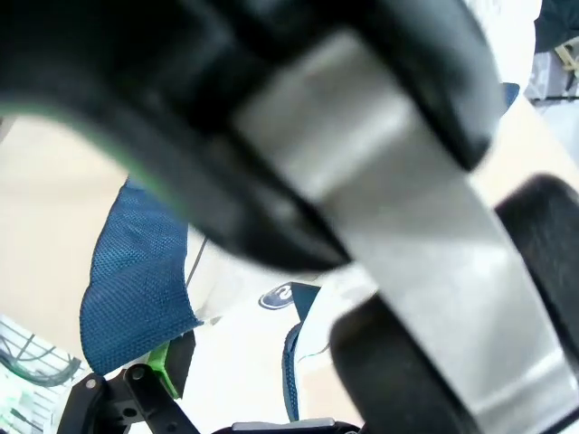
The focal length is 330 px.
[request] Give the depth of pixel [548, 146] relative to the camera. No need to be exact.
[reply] around 42 centimetres
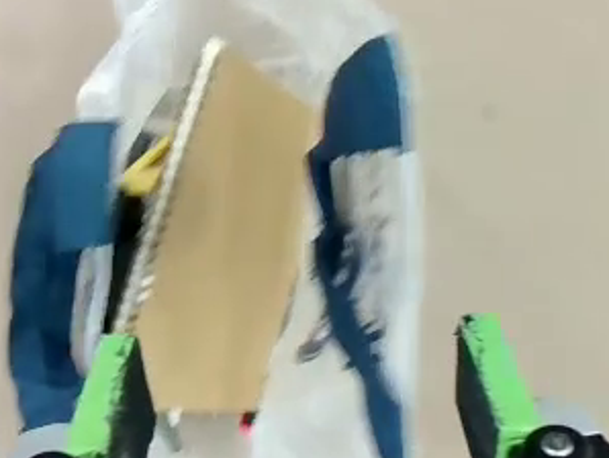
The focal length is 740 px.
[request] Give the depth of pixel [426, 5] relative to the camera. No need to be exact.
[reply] around 51 centimetres
